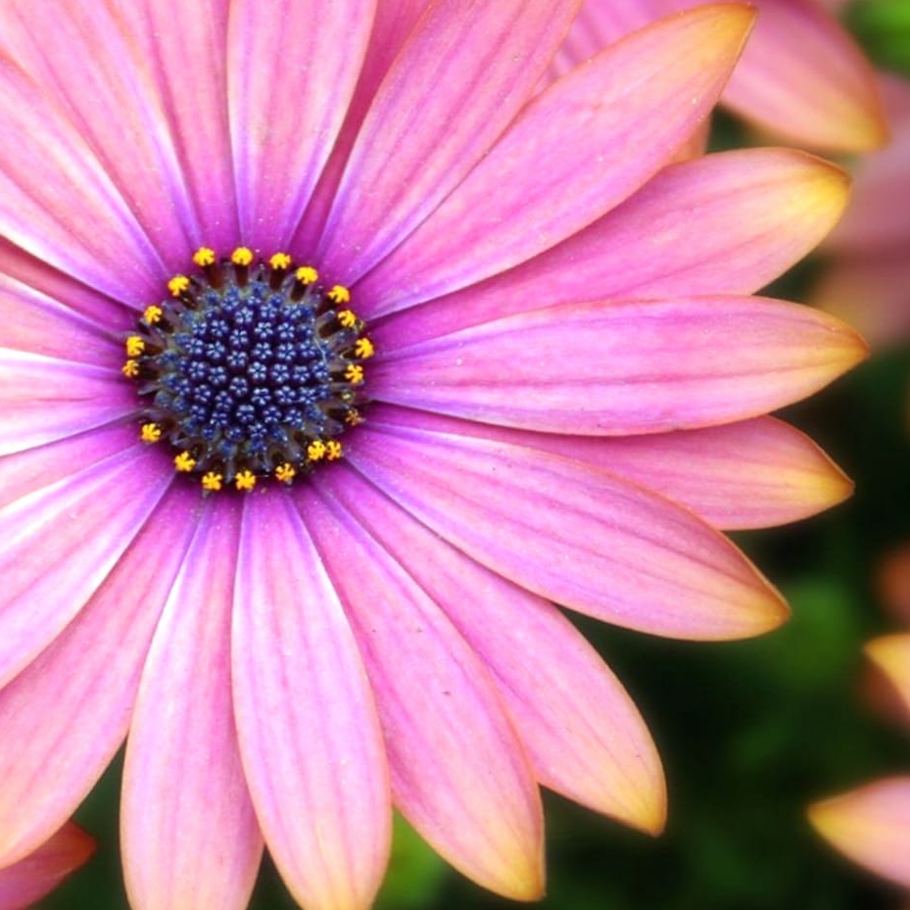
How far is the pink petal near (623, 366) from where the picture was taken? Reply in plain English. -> I'd estimate 14.0 cm.
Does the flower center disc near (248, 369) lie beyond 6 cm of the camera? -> yes
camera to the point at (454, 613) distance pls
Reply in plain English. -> Its depth is about 14.3 cm.
